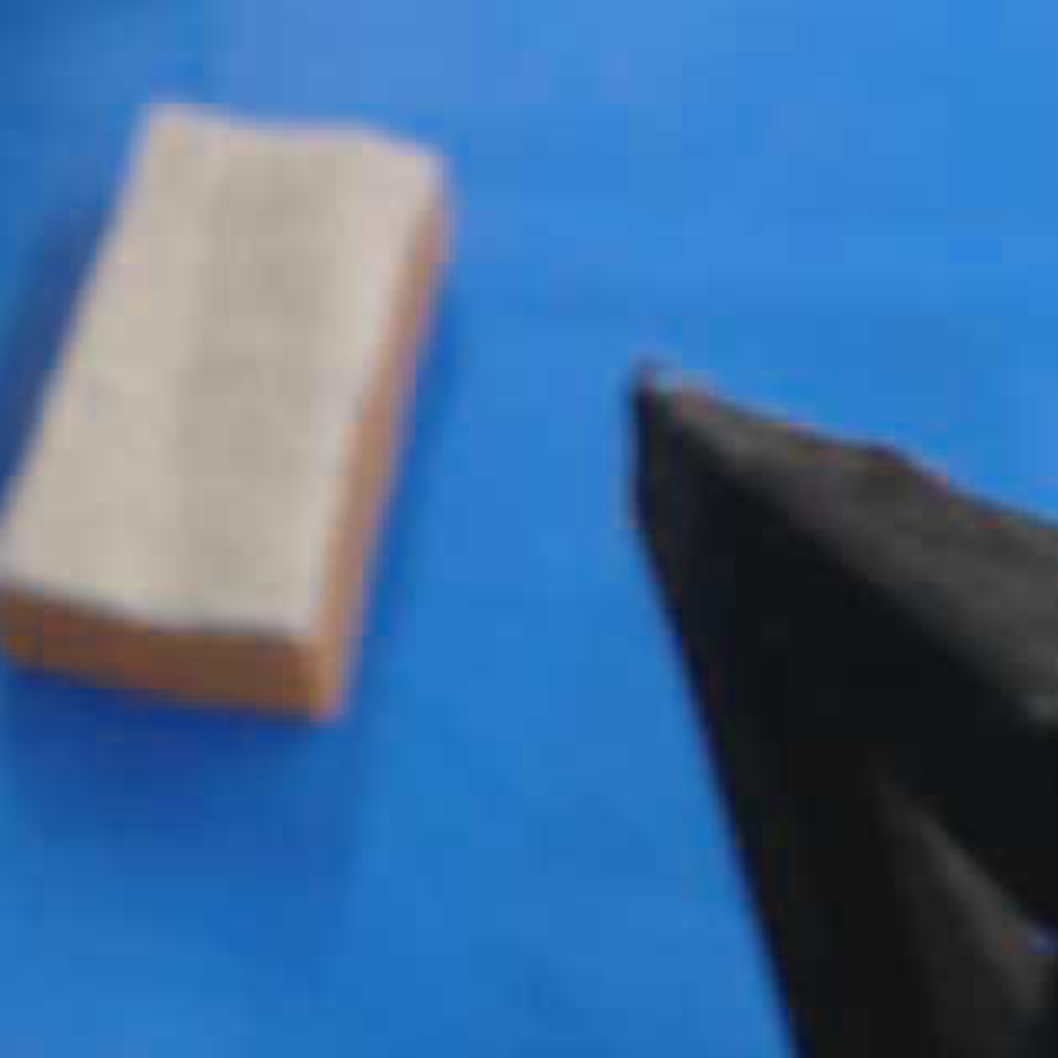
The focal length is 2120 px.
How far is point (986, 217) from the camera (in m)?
0.39
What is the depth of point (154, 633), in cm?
32.5
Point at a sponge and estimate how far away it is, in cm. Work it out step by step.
Pixel: (227, 407)
Edges: (147, 694), (277, 123)
Size in pixels = sqrt((277 - 147)**2 + (694 - 123)**2) = 586 px
Actual size ~ 10.3 cm
Depth = focal length * actual size / size in pixels = 2120 * 10.3 / 586 = 37.3 cm
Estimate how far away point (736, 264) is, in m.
0.39
